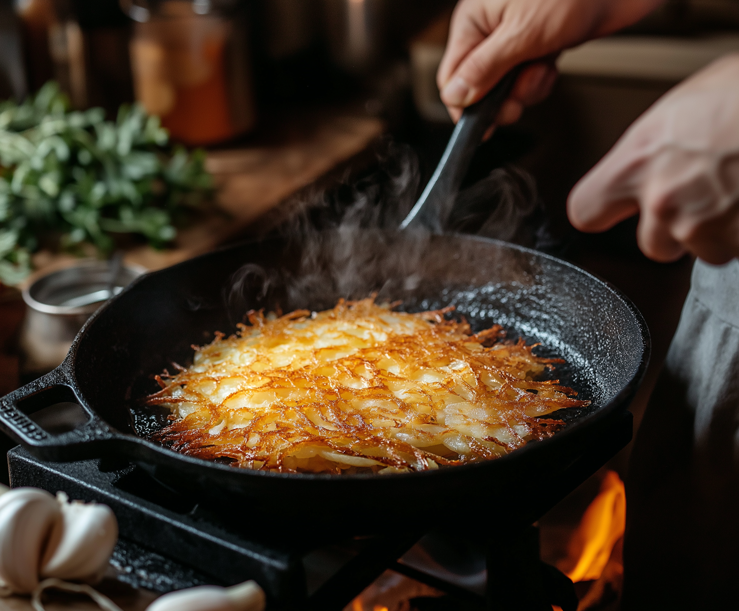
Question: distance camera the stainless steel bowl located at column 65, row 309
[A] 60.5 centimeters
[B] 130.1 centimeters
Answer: A

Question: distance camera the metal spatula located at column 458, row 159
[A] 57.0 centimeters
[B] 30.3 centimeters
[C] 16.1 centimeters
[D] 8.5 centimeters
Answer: A

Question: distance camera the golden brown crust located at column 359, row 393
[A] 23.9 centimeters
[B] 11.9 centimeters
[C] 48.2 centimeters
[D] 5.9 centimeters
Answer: C

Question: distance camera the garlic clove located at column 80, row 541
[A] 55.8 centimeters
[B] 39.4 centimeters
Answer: B

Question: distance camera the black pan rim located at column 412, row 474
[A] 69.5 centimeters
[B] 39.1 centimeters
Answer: B

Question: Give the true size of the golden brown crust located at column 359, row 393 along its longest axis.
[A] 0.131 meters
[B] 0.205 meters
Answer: B

